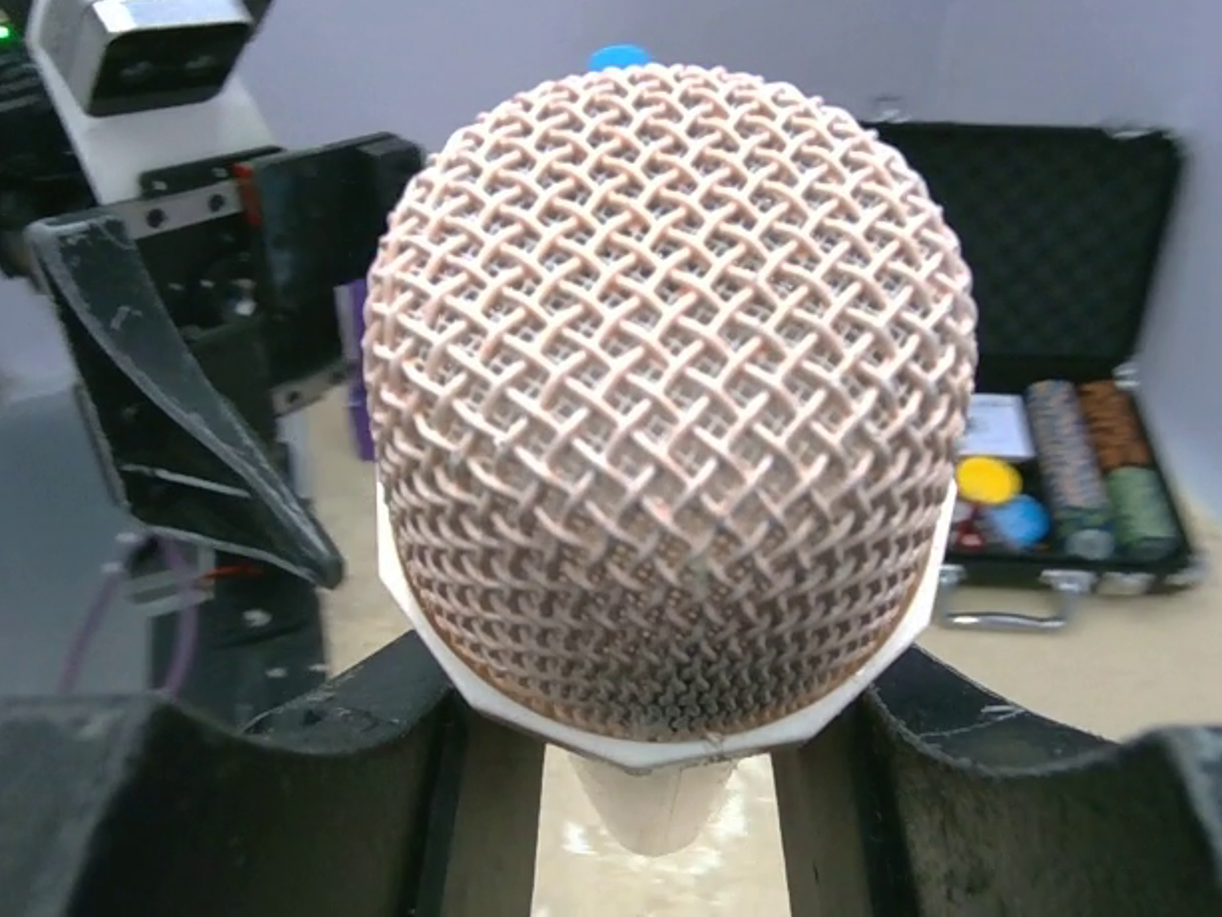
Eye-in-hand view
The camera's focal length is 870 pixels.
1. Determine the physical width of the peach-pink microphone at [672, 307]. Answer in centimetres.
6.2 cm.
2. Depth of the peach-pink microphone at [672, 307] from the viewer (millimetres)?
66 mm.
